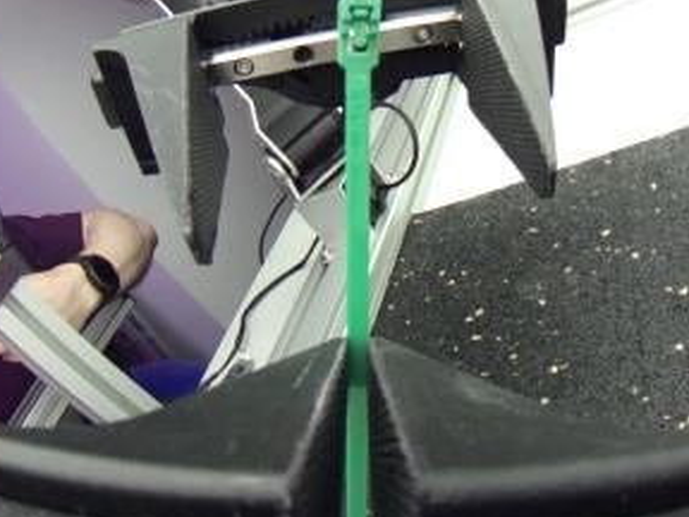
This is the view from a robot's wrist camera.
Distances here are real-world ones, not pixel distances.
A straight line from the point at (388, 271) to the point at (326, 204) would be 82 millimeters long.
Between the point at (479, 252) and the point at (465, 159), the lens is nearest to the point at (479, 252).
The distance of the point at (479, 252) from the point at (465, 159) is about 175 millimeters.
